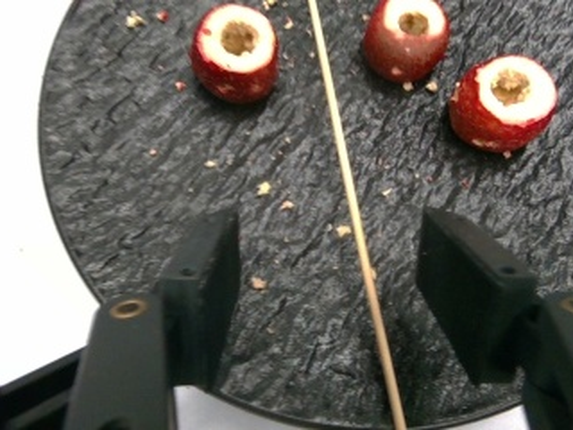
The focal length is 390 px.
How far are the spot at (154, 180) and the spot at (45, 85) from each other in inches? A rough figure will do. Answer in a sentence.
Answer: The spot at (154, 180) and the spot at (45, 85) sit about 2 in from each other.
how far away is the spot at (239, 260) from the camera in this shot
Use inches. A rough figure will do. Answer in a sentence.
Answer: The spot at (239, 260) has a depth from the camera of 4 in.
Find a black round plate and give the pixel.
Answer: (133, 180)
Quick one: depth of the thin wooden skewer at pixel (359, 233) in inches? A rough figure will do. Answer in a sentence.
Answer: Relative to the camera, the thin wooden skewer at pixel (359, 233) sits at a depth of 5 in.
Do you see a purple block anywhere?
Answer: No.
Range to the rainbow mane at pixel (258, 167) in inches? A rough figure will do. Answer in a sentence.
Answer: I can't find the rainbow mane in this picture.
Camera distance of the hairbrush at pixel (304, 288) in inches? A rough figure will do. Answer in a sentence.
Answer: I can't spot any hairbrush.
